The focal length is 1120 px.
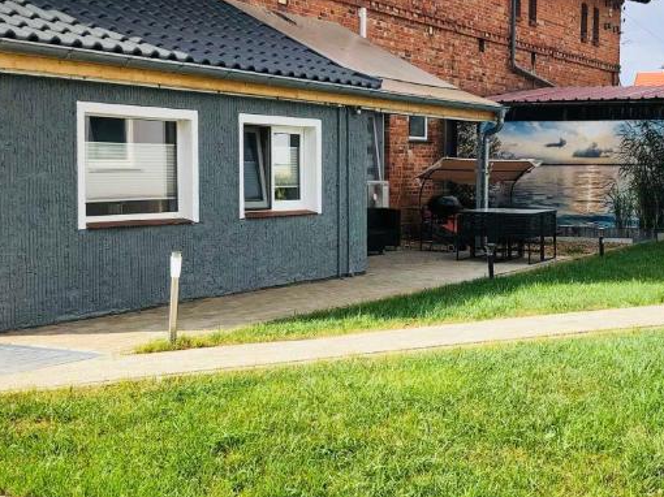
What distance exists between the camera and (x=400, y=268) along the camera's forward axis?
16925mm

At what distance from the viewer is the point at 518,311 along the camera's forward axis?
1171 centimetres

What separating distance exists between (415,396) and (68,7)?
6.68 m

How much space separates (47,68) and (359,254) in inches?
253

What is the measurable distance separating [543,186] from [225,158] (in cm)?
1170

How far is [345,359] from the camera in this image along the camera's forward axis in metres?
8.97

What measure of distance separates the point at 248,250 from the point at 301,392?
6312 millimetres

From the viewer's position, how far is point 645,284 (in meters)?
13.9

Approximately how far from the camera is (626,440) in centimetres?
616

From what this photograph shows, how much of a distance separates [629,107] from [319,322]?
13.5 metres

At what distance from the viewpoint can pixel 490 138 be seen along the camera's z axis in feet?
70.1

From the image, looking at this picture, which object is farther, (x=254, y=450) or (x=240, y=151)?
(x=240, y=151)

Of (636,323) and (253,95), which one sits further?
(253,95)

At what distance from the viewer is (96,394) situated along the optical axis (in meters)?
7.75

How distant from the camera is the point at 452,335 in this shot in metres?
10.2

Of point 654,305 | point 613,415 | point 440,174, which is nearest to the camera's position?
point 613,415

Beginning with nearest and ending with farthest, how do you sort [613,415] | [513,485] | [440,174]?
[513,485] → [613,415] → [440,174]

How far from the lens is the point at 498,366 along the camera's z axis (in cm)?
843

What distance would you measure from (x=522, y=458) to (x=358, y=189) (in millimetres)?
10125

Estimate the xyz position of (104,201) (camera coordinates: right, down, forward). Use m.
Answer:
(-2.34, -0.49, 11.90)

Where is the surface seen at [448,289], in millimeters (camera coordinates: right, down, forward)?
(1460, 513, 13958)

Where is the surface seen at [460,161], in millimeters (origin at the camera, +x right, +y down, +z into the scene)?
(2479, -1670, 21551)

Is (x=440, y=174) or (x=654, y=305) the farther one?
(x=440, y=174)
